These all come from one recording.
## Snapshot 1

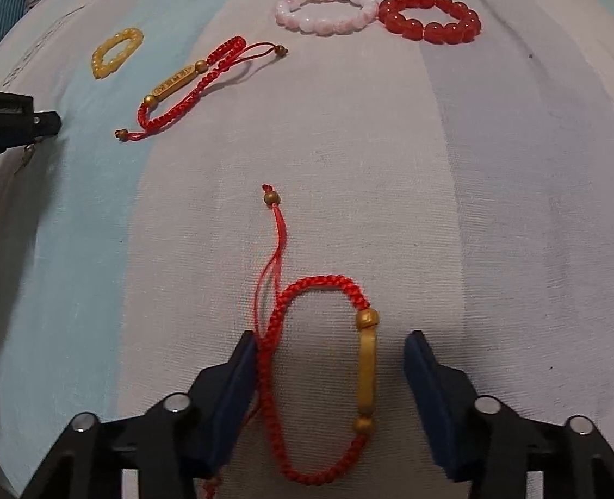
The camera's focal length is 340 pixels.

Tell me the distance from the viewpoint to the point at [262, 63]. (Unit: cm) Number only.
17.5
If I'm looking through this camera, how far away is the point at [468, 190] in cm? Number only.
13.0
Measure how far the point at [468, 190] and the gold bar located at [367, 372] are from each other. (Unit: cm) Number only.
8.6
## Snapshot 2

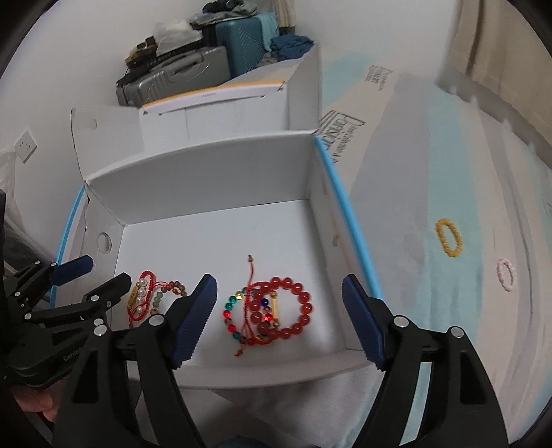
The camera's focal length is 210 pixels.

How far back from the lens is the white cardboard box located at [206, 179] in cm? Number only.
26.3
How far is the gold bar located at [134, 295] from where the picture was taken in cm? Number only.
23.8
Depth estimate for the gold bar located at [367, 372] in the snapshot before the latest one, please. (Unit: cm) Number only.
10.9
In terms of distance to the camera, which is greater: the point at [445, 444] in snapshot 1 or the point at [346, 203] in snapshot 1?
point at [346, 203] in snapshot 1
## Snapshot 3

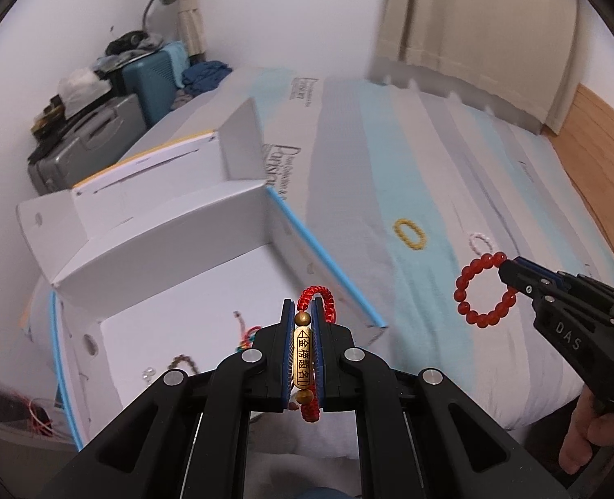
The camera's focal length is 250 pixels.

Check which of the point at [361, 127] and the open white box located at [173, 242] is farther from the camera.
point at [361, 127]
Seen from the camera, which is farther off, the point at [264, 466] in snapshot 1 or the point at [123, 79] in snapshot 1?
point at [123, 79] in snapshot 1
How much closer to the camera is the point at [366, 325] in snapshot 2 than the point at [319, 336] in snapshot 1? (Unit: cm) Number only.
4.0
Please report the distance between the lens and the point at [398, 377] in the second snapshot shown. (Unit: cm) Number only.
4.6
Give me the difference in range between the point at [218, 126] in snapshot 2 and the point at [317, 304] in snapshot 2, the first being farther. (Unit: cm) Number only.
17.1
